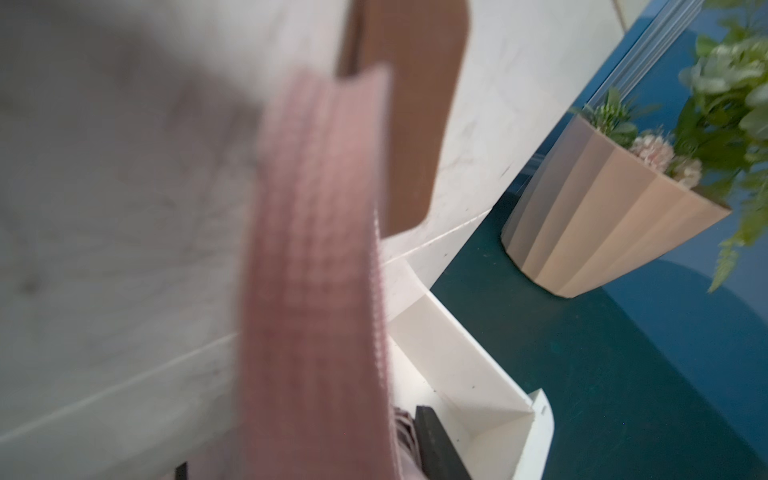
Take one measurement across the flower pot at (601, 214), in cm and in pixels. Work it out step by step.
Physical span ≈ 16.6 cm
Edge pixels: (568, 297), (648, 167)
Span in the image = √((648 - 568)² + (297 - 167)²) = 153 px
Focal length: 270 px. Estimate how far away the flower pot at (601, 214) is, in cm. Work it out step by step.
Depth = focal length · physical span / span in the image = 270 · 16.6 / 153 = 29.3 cm
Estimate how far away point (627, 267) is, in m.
0.314
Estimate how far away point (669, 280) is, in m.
0.414
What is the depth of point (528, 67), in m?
0.065
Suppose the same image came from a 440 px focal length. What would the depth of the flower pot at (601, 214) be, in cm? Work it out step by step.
Depth = focal length · physical span / span in the image = 440 · 16.6 / 153 = 47.7 cm
